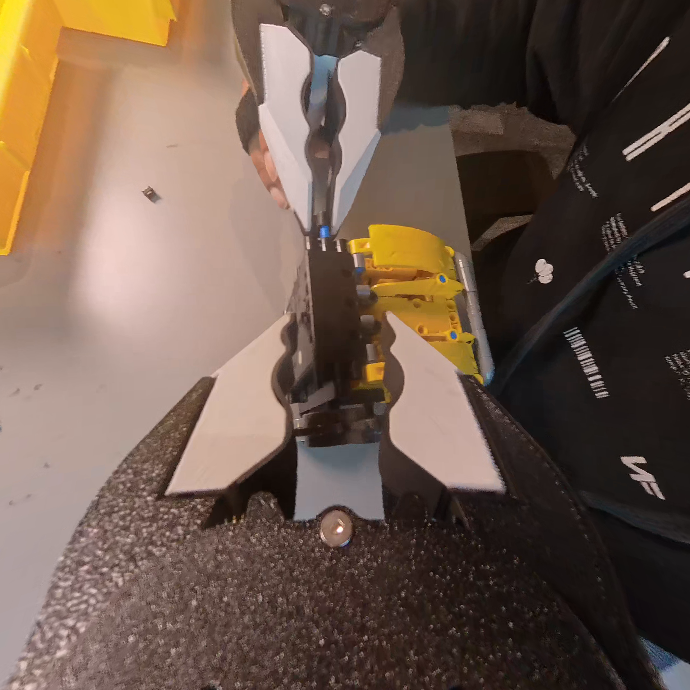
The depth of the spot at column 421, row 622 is 42 millimeters.
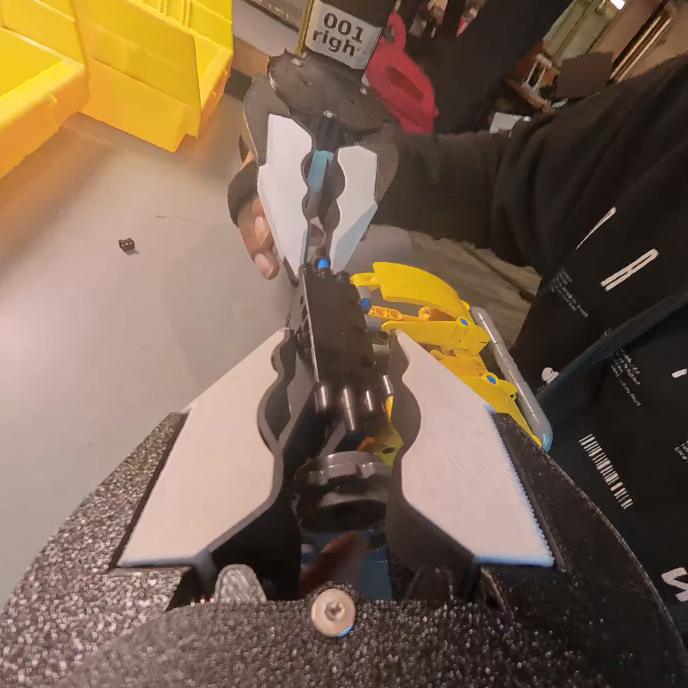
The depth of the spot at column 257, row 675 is 43 millimeters.
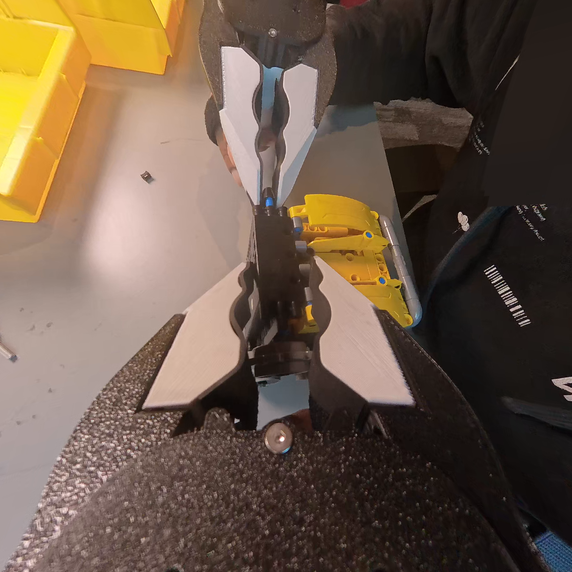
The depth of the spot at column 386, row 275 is 164 millimeters.
